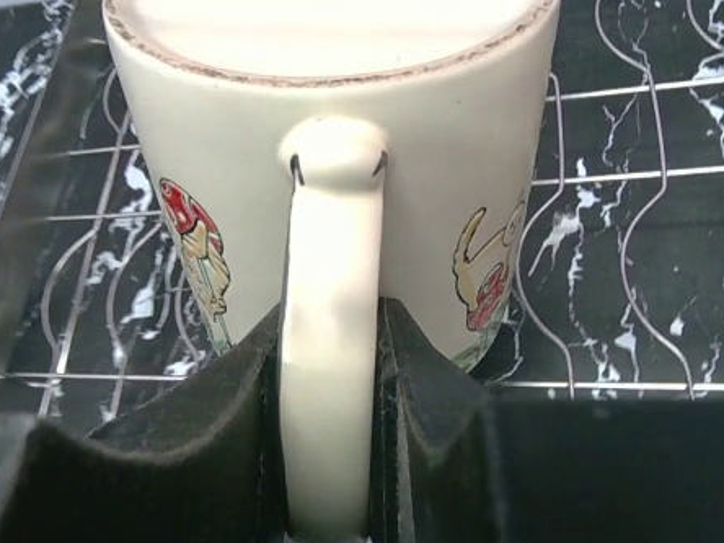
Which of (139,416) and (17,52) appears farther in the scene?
(17,52)

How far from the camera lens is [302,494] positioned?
10.4cm

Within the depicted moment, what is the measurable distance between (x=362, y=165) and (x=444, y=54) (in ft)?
0.08

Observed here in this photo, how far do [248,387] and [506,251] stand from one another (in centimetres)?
9.1

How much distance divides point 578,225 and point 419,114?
202 mm

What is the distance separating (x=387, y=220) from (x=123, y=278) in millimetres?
282

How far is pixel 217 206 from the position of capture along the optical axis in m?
0.13

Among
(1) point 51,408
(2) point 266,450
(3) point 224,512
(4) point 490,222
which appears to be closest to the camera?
(3) point 224,512

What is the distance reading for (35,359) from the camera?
1.209 feet

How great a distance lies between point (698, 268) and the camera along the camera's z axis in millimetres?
271

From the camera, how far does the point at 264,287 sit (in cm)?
14.7

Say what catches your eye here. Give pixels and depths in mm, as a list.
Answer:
- mug (338, 85): 108 mm

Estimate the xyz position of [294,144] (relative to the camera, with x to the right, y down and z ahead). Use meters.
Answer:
(-0.012, -0.022, 0.112)

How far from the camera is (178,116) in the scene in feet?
0.40

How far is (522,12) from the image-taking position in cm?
12.2

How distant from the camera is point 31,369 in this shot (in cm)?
36.7

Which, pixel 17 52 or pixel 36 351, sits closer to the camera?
pixel 36 351

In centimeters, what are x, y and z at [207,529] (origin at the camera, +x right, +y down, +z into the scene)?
(-1.3, 2.2, 5.6)
